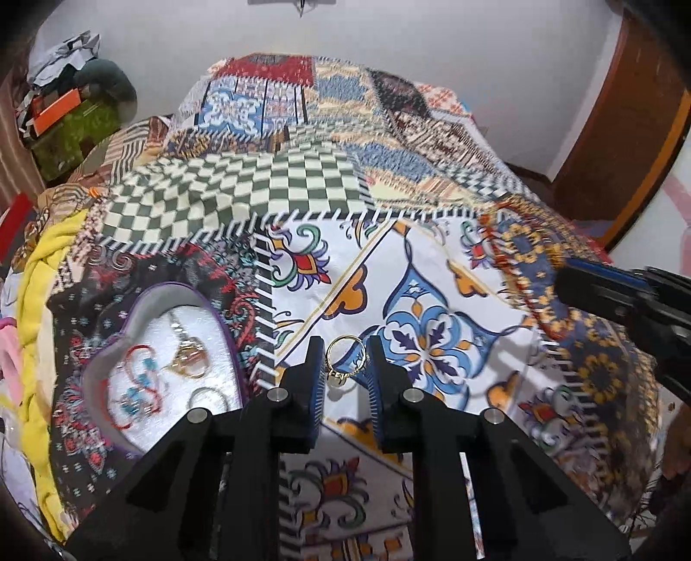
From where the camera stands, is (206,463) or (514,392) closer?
(206,463)

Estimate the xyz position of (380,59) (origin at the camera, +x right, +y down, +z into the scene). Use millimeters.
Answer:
(172, -1126, 1017)

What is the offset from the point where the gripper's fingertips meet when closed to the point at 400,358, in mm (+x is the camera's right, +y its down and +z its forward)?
(34, 16, 31)

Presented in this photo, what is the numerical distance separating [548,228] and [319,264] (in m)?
0.229

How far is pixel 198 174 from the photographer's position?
206 mm

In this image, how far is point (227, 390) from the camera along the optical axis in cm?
11.2

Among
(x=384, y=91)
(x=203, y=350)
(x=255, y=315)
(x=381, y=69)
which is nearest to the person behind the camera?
(x=203, y=350)

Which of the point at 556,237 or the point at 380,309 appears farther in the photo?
the point at 556,237

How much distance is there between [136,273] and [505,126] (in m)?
1.996

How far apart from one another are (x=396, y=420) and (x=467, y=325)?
125 mm

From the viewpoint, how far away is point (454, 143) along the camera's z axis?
0.500 m

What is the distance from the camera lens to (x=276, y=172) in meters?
0.205

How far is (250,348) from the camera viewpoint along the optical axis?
148 mm

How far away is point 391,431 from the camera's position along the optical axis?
0.067 metres

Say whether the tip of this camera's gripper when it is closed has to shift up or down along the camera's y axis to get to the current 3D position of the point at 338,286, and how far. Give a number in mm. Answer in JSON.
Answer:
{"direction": "up", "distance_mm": 29}

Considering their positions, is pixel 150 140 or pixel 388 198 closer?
pixel 388 198

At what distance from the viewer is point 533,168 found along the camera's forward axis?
1.646 m

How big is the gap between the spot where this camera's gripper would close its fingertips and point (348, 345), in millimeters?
28

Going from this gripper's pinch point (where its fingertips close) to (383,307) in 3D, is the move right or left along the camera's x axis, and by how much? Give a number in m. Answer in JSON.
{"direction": "right", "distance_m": 0.023}

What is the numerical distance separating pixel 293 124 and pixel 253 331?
0.424 m

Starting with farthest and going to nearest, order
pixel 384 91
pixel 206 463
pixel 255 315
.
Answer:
pixel 384 91 > pixel 255 315 > pixel 206 463

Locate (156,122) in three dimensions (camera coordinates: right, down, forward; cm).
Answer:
(-63.5, -52.0, 59.7)

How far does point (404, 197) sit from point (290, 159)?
4.33 inches

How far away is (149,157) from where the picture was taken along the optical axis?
377 millimetres

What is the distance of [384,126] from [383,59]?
0.981 meters

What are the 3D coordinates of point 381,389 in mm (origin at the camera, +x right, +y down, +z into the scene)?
(12, 38, 84)

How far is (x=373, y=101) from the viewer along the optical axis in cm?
50.2
